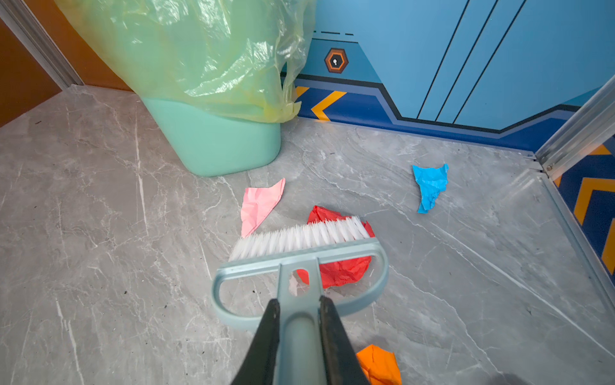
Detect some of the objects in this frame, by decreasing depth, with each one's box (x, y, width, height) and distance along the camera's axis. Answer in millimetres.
blue paper scrap: [413, 164, 36, 50], 373 mm
green trash bin: [142, 98, 139, 78], 331 mm
red crumpled paper: [297, 206, 78, 83], 270 mm
yellow plastic bag: [56, 0, 260, 123], 226 mm
orange crumpled paper: [357, 345, 45, 40], 218 mm

